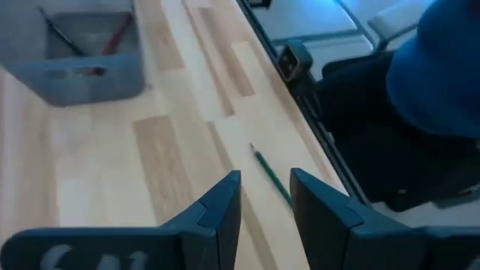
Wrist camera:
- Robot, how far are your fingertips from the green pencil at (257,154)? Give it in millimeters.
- 204 millimeters
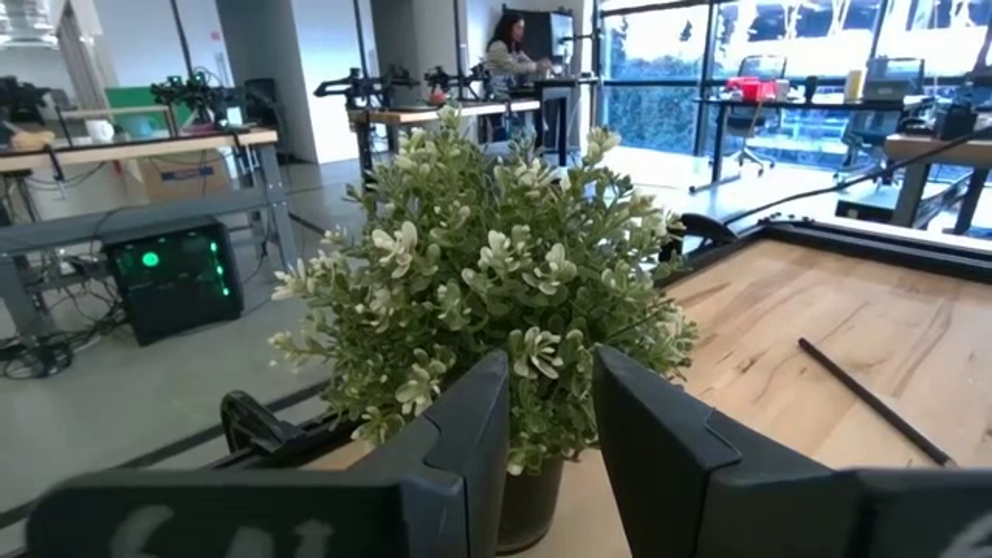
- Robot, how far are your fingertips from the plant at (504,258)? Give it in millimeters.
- 75 millimeters
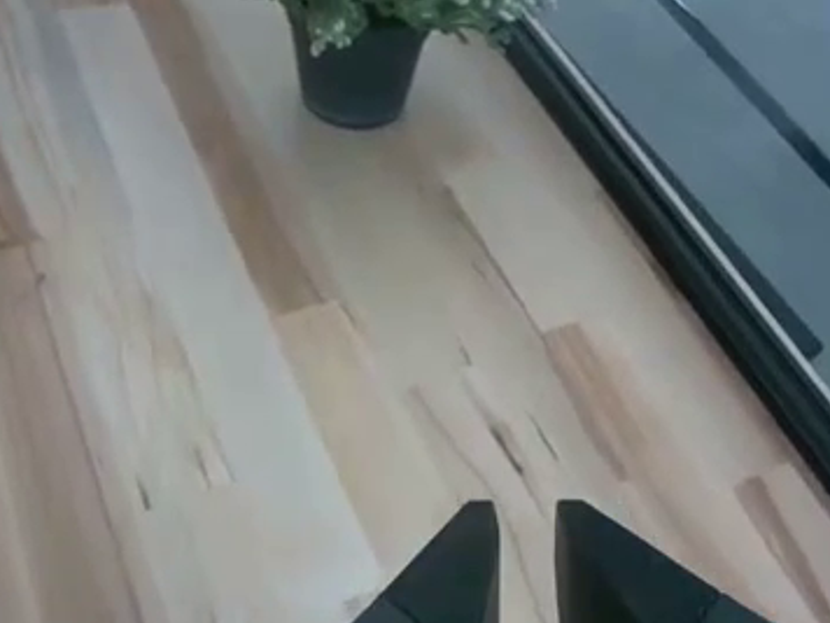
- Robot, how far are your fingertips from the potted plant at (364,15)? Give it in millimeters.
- 314 millimeters
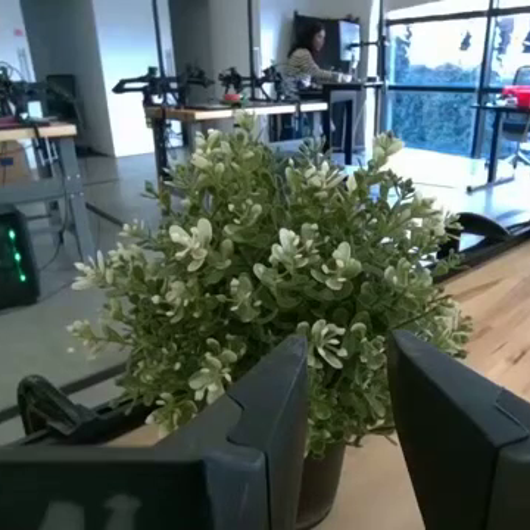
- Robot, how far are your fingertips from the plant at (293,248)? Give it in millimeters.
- 77 millimeters
